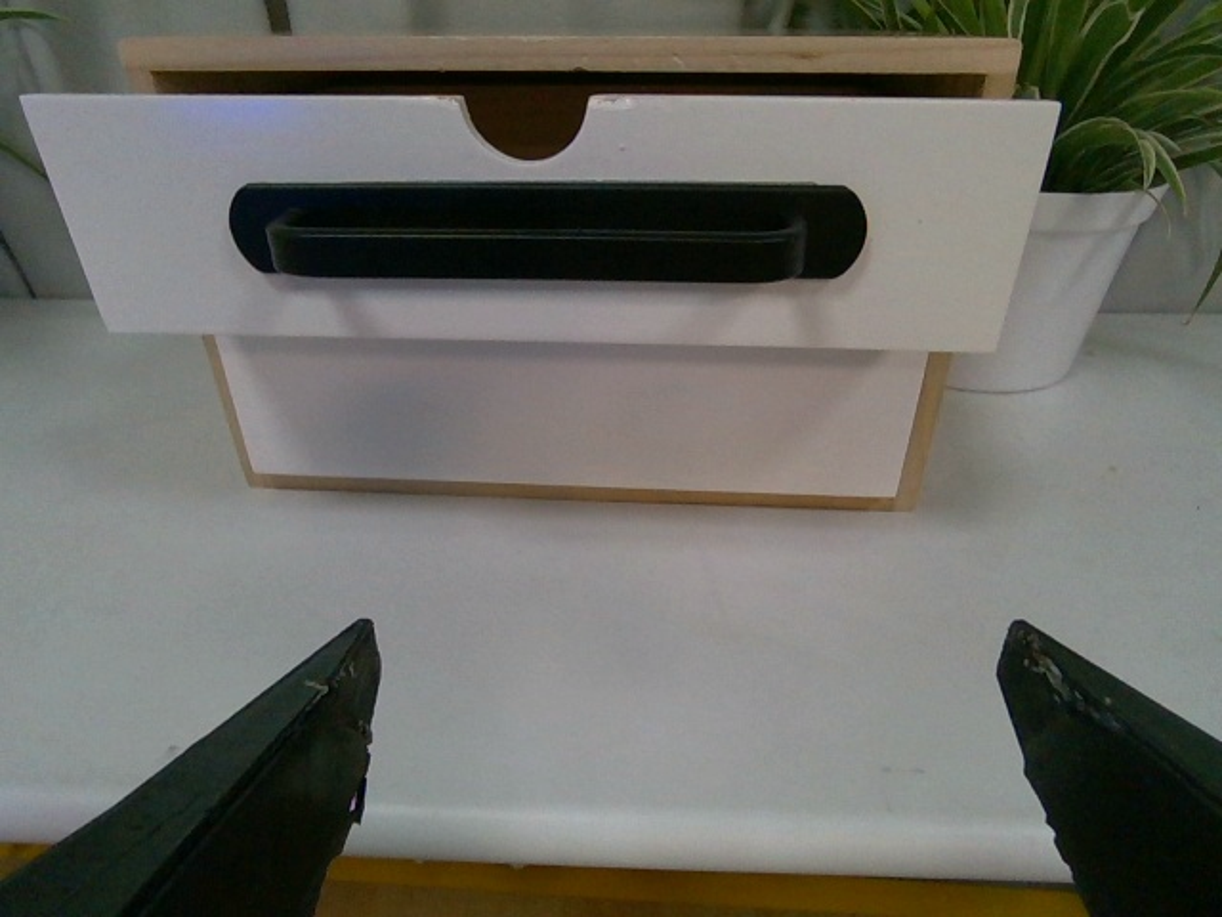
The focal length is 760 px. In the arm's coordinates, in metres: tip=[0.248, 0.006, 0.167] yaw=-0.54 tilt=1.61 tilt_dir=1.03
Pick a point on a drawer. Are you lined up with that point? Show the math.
Drawer: at (543, 318)
Spot straight below the gripper: below the picture
Offset right in the picture: about -0.033 m
Offset up in the picture: about 0.184 m
Picture right, in the arm's axes = (cos(yaw), sin(yaw)) = (cos(-0.54), sin(-0.54)) = (0.858, -0.514)
Picture up, in the arm's axes = (-sin(yaw), cos(yaw)) = (0.514, 0.858)
Move = offset right * picture right + offset up * picture up = -0.033 * (0.858, -0.514) + 0.184 * (0.514, 0.858) = (0.066, 0.175) m
New position = tip + move = (0.248, 0.006) + (0.066, 0.175) = (0.314, 0.181) m
Length of the move = sqrt(0.066^2 + 0.175^2) = 0.187 m
Lined up (within 0.02 m)? 0.187 >= 0.02, so no
